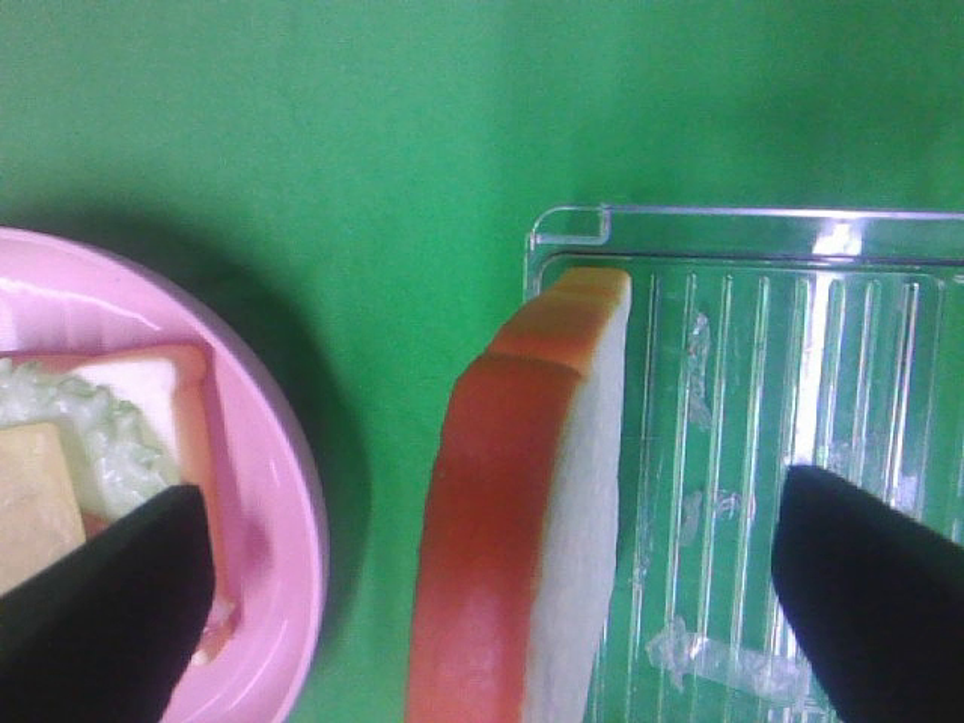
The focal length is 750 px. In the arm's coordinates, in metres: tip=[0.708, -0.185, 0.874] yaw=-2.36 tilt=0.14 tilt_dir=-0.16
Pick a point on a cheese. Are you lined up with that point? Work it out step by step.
Cheese: pixel (41, 527)
Going straight down, the gripper lands at: (483, 531)
Gap right in the image ≈ -0.142 m
Gap up in the image ≈ -0.059 m
Image right, in the arm's axes = (cos(yaw), sin(yaw)) = (cos(-2.36), sin(-2.36)) = (-0.710, -0.704)
Image up, in the arm's axes = (-sin(yaw), cos(yaw)) = (0.704, -0.710)
Move = gap right · image right + gap up · image up = -0.142 · (-0.710, -0.704) + (-0.059) · (0.704, -0.710) = (0.059, 0.142) m
New position = tip + move = (0.708, -0.185) + (0.059, 0.142) = (0.767, -0.043) m
Length of the move = √(0.059² + 0.142²) = 0.154 m
Lined up (within 0.02 m)? 0.154 ≥ 0.02, so no
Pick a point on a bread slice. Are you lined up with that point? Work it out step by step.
Bread slice: pixel (517, 565)
Going straight down, the gripper lands at: (483, 531)
Gap right in the image ≈ 0.006 m
Gap up in the image ≈ -0.003 m
Image right, in the arm's axes = (cos(yaw), sin(yaw)) = (cos(-2.36), sin(-2.36)) = (-0.710, -0.704)
Image up, in the arm's axes = (-sin(yaw), cos(yaw)) = (0.704, -0.710)
Move = gap right · image right + gap up · image up = 0.006 · (-0.710, -0.704) + (-0.003) · (0.704, -0.710) = (-0.006, -0.002) m
New position = tip + move = (0.708, -0.185) + (-0.006, -0.002) = (0.702, -0.187) m
Length of the move = √((-0.006)² + (-0.002)²) = 0.006 m
Lined up (within 0.02 m)? 0.006 < 0.02, so yes
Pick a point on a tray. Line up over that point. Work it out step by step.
Tray: pixel (799, 335)
Going straight down, the gripper lands at: (483, 531)
Gap right in the image ≈ 0.092 m
Gap up in the image ≈ 0.002 m
Image right, in the arm's axes = (cos(yaw), sin(yaw)) = (cos(-2.36), sin(-2.36)) = (-0.710, -0.704)
Image up, in the arm's axes = (-sin(yaw), cos(yaw)) = (0.704, -0.710)
Move = gap right · image right + gap up · image up = 0.092 · (-0.710, -0.704) + 0.002 · (0.704, -0.710) = (-0.064, -0.066) m
New position = tip + move = (0.708, -0.185) + (-0.064, -0.066) = (0.644, -0.251) m
Length of the move = √((-0.064)² + (-0.066)²) = 0.092 m
Lined up to begin with (within 0.02 m)? 0.092 ≥ 0.02, so no
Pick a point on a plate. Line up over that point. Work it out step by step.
Plate: pixel (71, 297)
Going straight down, the gripper lands at: (483, 531)
Gap right in the image ≈ -0.146 m
Gap up in the image ≈ 0.006 m
Image right, in the arm's axes = (cos(yaw), sin(yaw)) = (cos(-2.36), sin(-2.36)) = (-0.710, -0.704)
Image up, in the arm's axes = (-sin(yaw), cos(yaw)) = (0.704, -0.710)
Move = gap right · image right + gap up · image up = -0.146 · (-0.710, -0.704) + 0.006 · (0.704, -0.710) = (0.108, 0.099) m
New position = tip + move = (0.708, -0.185) + (0.108, 0.099) = (0.816, -0.086) m
Length of the move = √(0.108² + 0.099²) = 0.147 m
Lined up to begin with (within 0.02 m)? 0.147 ≥ 0.02, so no
